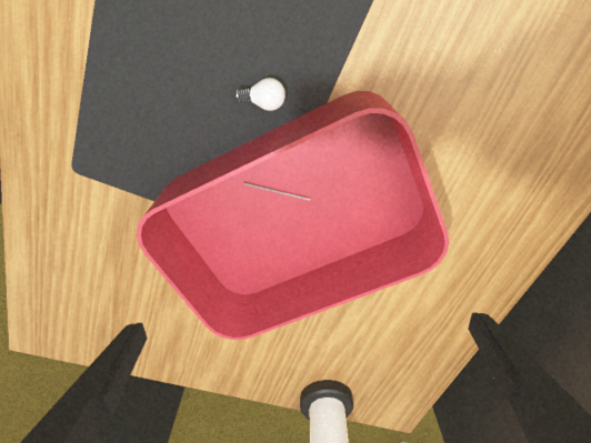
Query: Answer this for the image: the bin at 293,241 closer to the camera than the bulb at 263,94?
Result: No.
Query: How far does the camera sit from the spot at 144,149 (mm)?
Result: About 424mm.
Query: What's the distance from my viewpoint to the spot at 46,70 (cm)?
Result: About 38.6cm.
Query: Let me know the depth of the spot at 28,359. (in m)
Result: About 1.721m.
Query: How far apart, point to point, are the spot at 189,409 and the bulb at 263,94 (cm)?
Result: About 193.3cm.
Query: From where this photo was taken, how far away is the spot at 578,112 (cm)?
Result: About 39.8cm.
